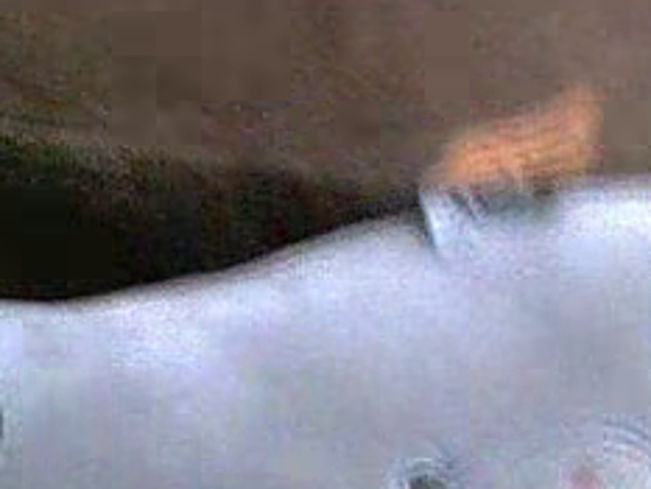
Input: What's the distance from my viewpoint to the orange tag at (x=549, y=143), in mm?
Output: 353
